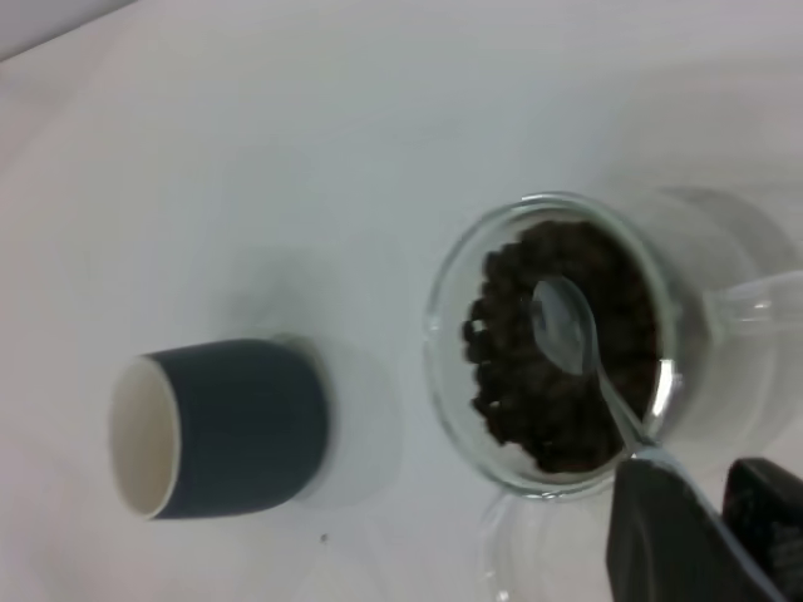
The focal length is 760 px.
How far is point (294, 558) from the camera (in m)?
0.435
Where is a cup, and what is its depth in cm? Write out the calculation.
Pixel: (218, 425)
Opposite edges: (109, 441), (327, 416)
Size in the image = √((327 - 109)² + (441 - 416)²) = 219 px
Real size ≈ 11.4 cm
Depth = focal length · real size / size in the image = 760 · 11.4 / 219 = 39.6 cm
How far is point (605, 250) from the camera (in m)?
0.214
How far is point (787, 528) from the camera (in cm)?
10.8
